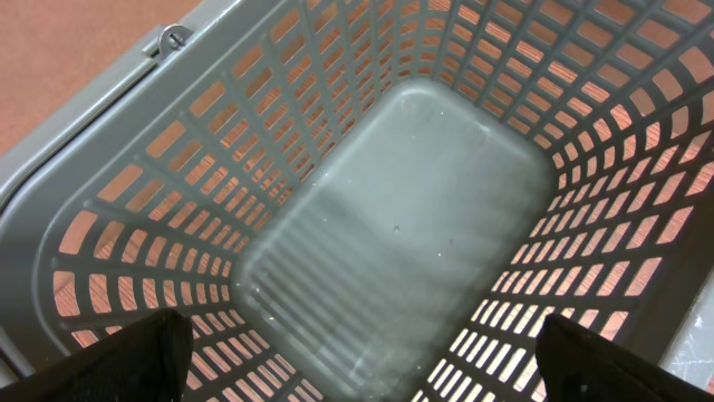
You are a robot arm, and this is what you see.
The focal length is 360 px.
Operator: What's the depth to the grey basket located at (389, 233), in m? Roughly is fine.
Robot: About 0.41 m from the camera.
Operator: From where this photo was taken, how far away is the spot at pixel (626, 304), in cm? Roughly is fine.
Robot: 19 cm, roughly.
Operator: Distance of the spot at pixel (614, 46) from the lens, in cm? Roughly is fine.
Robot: The spot at pixel (614, 46) sits about 27 cm away.
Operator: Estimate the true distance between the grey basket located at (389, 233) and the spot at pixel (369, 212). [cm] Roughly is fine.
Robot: It comes to 3 cm.
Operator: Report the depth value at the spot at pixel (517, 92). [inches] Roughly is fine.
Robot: Roughly 15 in from the viewpoint.
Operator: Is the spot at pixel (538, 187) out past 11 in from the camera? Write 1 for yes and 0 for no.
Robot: 1
